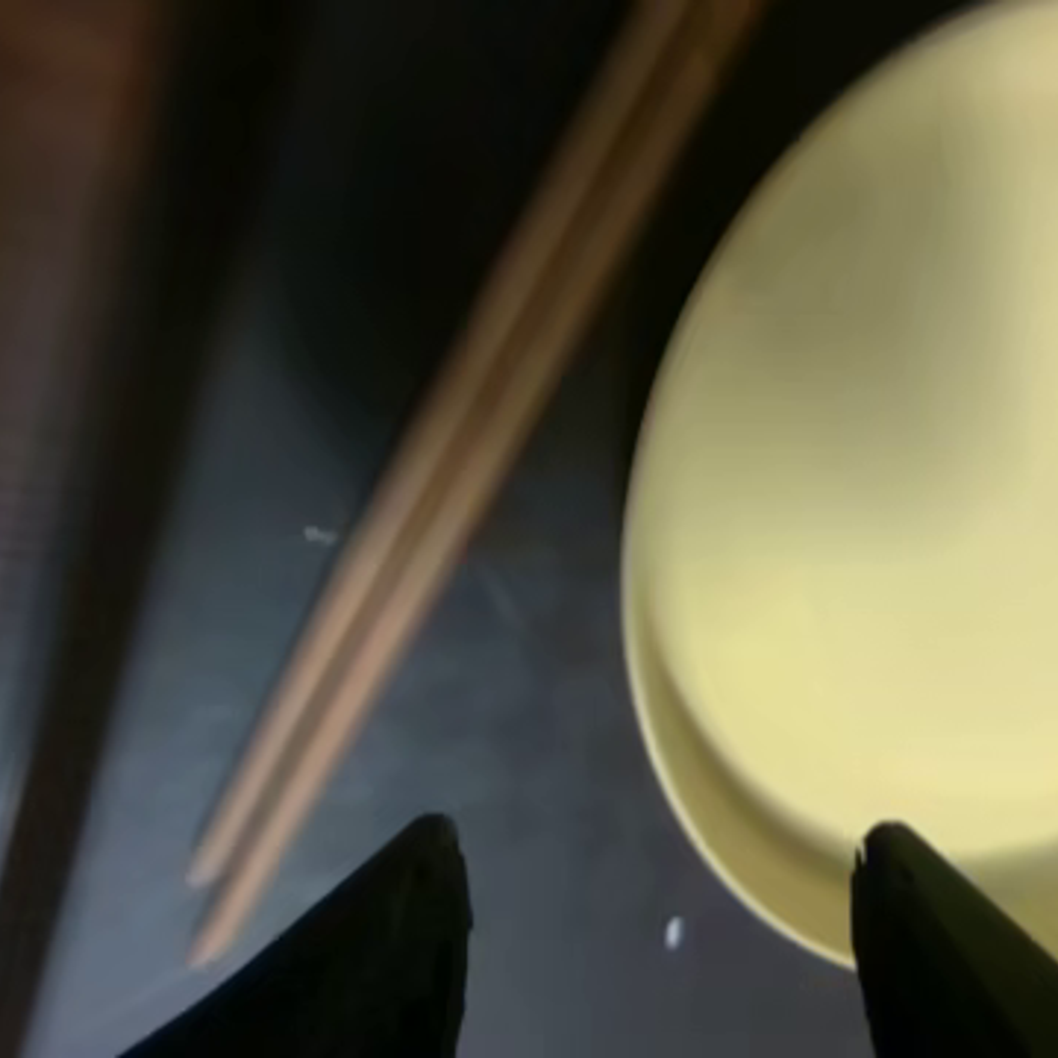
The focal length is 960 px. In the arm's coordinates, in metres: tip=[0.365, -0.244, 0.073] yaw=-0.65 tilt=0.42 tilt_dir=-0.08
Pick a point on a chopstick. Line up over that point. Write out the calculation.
Chopstick: pixel (671, 104)
Spot straight below the gripper: (501, 625)
Gap right in the image: about 0.029 m
Gap up in the image: about 0.085 m
Image right, in the arm's axes = (cos(yaw), sin(yaw)) = (cos(-0.65), sin(-0.65)) = (0.796, -0.605)
Image up, in the arm's axes = (-sin(yaw), cos(yaw)) = (0.605, 0.796)
Move = gap right * image right + gap up * image up = 0.029 * (0.796, -0.605) + 0.085 * (0.605, 0.796) = (0.075, 0.050) m
Target = tip + move = (0.365, -0.244) + (0.075, 0.050) = (0.440, -0.194) m
Length of the move = sqrt(0.075^2 + 0.050^2) = 0.090 m
Lined up before moving (within 0.02 m)? 0.090 >= 0.02, so no
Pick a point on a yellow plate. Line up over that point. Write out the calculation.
Yellow plate: pixel (1050, 456)
Spot straight below the gripper: (501, 625)
Gap right in the image: about 0.110 m
Gap up in the image: about 0.025 m
Image right, in the arm's axes = (cos(yaw), sin(yaw)) = (cos(-0.65), sin(-0.65)) = (0.796, -0.605)
Image up, in the arm's axes = (-sin(yaw), cos(yaw)) = (0.605, 0.796)
Move = gap right * image right + gap up * image up = 0.110 * (0.796, -0.605) + 0.025 * (0.605, 0.796) = (0.103, -0.047) m
Target = tip + move = (0.365, -0.244) + (0.103, -0.047) = (0.468, -0.291) m
Length of the move = sqrt(0.103^2 + (-0.047)^2) = 0.113 m
Lined up before moving (within 0.02 m)? 0.113 >= 0.02, so no
